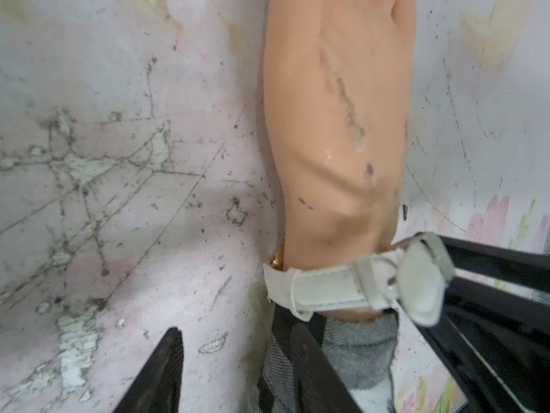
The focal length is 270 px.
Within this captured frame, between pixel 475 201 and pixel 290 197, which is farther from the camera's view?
pixel 475 201

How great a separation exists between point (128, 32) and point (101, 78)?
0.057 ft

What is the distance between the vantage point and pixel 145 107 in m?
0.093

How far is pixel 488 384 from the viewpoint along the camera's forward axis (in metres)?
0.107

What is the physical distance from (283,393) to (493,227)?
321mm

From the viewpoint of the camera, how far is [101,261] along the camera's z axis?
0.096 meters

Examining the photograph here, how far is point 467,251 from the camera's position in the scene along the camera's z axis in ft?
0.382

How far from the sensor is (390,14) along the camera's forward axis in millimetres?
122

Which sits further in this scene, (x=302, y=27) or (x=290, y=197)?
(x=290, y=197)

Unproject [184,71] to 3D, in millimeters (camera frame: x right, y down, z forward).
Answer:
(-35, -48, 99)

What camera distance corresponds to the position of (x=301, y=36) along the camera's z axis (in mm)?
92

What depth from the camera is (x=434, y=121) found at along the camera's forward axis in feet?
0.714

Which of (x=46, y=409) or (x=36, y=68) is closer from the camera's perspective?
(x=36, y=68)

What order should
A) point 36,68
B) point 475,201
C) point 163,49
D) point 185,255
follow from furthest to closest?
1. point 475,201
2. point 185,255
3. point 163,49
4. point 36,68

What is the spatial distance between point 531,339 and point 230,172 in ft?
0.365

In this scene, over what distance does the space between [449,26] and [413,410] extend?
33.2 cm

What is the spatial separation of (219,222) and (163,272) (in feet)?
0.102

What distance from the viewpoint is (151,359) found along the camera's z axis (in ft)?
0.251

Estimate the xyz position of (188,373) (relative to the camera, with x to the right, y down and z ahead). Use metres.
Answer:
(-0.042, 0.075, 0.132)

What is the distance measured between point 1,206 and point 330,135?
10.9 centimetres

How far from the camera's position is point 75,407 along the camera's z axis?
10.2 cm

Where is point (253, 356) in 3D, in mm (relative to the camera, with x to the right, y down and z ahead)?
(-13, 77, 156)

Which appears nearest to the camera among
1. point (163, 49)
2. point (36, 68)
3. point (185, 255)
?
point (36, 68)
